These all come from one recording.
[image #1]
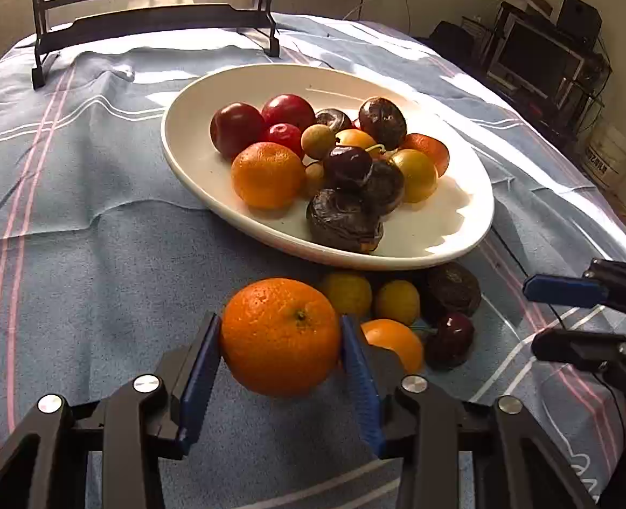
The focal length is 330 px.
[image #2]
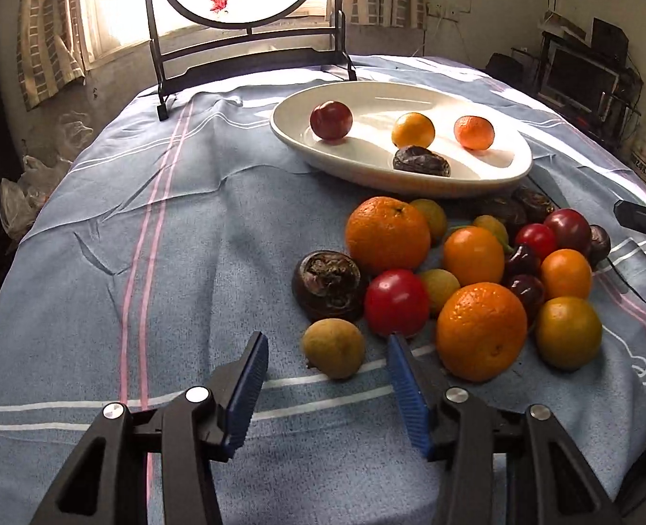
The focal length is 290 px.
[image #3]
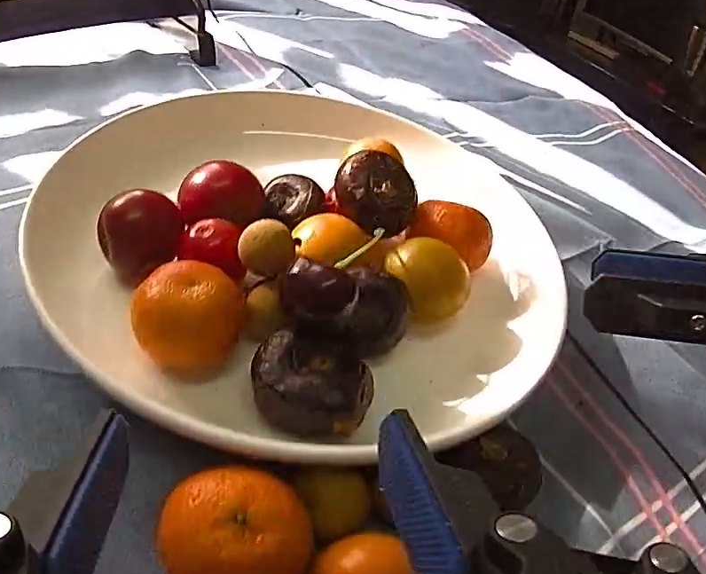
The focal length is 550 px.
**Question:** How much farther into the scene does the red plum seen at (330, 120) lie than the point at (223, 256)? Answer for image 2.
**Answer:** 6.5 cm

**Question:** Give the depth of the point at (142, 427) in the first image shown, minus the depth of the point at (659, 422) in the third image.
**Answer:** -18.3 cm

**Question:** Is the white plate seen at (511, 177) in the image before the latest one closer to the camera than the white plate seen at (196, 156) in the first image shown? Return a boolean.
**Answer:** true

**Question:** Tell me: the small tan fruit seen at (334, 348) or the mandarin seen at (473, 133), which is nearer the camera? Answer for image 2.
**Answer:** the small tan fruit

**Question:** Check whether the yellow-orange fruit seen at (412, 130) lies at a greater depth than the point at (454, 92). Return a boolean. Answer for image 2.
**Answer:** false

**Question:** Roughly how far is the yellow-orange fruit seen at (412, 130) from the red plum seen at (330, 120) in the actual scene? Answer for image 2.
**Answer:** 7.3 cm

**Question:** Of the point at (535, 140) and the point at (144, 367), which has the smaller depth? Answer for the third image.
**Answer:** the point at (144, 367)

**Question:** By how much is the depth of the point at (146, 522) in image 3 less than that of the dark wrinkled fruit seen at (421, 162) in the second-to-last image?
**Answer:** 2.8 cm

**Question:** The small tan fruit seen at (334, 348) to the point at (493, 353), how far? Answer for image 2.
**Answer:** 6.6 cm

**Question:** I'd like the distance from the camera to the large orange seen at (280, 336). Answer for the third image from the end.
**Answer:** 10.2 cm

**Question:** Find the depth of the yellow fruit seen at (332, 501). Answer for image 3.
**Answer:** 16.2 cm

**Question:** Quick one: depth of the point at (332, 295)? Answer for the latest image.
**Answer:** 19.3 cm

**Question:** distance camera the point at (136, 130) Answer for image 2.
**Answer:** 34.3 cm

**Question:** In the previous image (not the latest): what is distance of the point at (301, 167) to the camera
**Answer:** 22.5 cm

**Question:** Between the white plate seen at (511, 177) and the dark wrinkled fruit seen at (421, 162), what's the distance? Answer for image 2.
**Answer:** 6.8 cm

